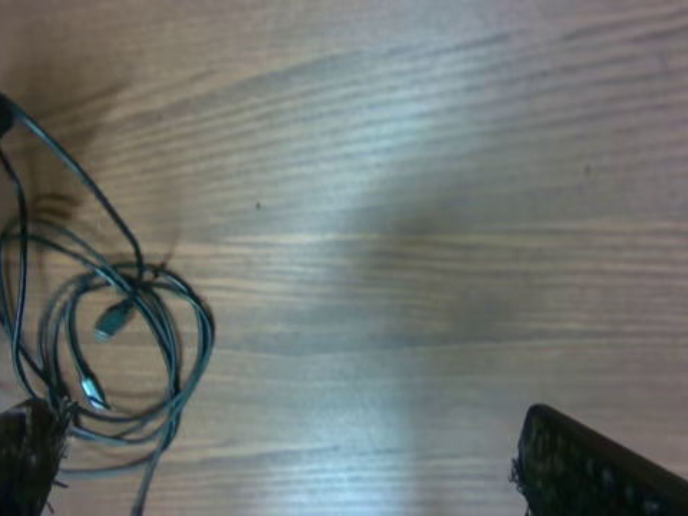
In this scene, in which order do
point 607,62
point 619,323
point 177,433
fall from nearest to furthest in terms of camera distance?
point 607,62 < point 619,323 < point 177,433

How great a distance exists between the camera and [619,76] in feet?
0.968

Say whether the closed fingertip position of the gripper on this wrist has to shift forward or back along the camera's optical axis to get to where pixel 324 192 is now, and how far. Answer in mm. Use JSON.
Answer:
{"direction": "forward", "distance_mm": 231}

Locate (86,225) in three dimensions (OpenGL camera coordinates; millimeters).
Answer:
(-204, 26, -349)

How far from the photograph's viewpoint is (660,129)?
298 millimetres

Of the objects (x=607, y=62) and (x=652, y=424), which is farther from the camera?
(x=652, y=424)

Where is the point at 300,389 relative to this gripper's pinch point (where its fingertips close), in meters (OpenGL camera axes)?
(-0.024, -0.066, -0.259)

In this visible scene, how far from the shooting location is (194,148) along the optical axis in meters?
0.330

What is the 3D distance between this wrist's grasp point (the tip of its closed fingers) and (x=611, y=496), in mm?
54

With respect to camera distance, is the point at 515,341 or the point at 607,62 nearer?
the point at 607,62

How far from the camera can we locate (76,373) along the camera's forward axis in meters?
0.373

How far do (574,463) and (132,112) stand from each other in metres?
0.347

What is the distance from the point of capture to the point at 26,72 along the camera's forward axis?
1.092 feet

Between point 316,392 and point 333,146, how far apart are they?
0.181 m

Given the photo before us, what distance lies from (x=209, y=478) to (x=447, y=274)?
0.836 ft

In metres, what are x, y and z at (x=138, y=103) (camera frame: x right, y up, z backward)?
(-0.152, 0.114, -0.328)

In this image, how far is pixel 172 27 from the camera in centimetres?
31.6

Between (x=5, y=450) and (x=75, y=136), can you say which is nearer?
(x=5, y=450)

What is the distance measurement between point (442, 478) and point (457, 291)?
0.143 metres

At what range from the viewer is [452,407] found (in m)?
0.343

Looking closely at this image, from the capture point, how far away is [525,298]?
12.75 inches

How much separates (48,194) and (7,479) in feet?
1.130

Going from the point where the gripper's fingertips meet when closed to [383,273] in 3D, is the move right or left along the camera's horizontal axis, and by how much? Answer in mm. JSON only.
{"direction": "right", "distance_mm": 37}

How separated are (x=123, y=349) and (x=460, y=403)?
0.265 meters

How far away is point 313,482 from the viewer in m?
0.366

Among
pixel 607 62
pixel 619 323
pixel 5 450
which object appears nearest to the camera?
pixel 5 450

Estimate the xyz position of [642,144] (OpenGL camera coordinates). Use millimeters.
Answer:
(181, 70, -300)
